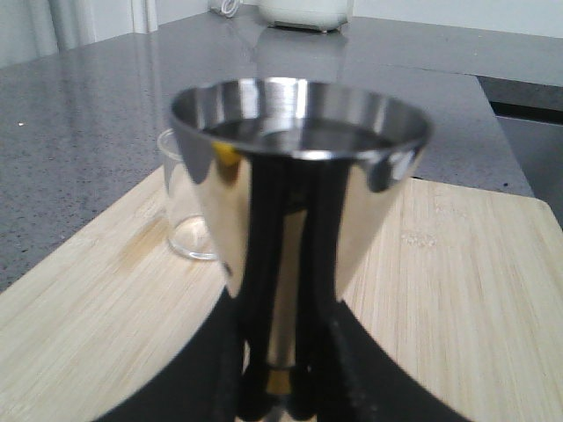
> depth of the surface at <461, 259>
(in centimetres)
It's about 24.8 cm away.
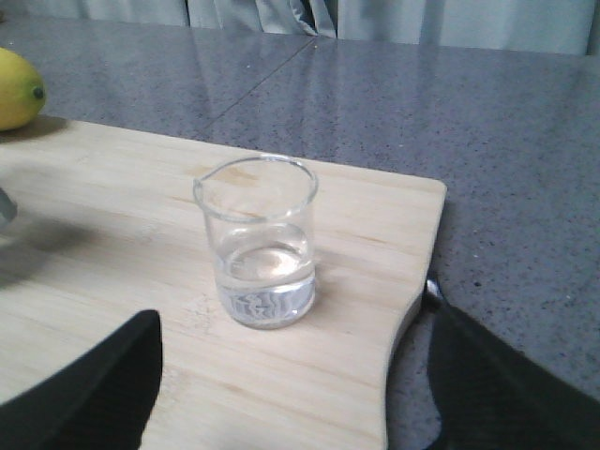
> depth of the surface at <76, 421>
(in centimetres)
It's about 7.5 cm away.
